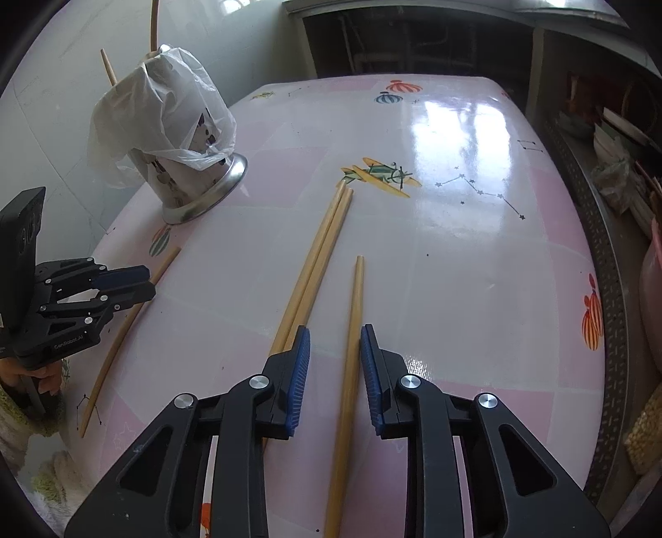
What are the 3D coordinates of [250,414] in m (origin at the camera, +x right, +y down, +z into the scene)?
(-0.025, 0.040, 0.062)

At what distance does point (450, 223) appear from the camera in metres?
0.16

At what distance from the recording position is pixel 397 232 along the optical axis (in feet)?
0.54

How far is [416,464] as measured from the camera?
4.7cm

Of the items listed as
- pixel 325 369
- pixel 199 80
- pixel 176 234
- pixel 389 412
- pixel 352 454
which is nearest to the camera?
pixel 389 412

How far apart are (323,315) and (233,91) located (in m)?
0.90

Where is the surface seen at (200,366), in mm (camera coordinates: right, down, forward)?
(-88, 60, 138)

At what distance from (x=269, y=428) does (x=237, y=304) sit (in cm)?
10.8

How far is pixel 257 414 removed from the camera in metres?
0.07

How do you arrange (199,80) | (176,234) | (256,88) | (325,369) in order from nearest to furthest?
(325,369) < (199,80) < (176,234) < (256,88)

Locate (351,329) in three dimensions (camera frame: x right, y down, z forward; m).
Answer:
(0.007, 0.030, 0.133)

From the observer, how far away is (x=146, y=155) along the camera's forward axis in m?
0.16

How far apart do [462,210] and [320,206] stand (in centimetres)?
10.7

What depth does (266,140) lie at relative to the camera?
0.934ft

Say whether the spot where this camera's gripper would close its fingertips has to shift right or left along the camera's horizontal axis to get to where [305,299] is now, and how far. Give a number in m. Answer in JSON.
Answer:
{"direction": "left", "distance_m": 0.020}

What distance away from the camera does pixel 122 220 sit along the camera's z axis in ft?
0.91

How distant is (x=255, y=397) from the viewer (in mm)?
70

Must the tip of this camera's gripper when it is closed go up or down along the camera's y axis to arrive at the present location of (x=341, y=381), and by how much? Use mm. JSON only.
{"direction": "down", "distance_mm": 18}

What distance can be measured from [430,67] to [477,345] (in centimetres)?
141.1

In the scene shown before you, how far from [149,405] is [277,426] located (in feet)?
0.47

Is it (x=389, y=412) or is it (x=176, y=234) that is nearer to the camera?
(x=389, y=412)

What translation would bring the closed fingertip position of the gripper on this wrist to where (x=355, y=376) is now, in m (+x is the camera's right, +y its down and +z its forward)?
(0.007, 0.015, -0.009)

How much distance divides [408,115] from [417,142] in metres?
0.07

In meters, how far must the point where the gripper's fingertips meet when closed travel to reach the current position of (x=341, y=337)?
0.005

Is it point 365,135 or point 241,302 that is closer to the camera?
point 241,302

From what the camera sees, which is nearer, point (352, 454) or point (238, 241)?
point (352, 454)

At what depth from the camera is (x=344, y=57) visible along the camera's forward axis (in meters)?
1.08
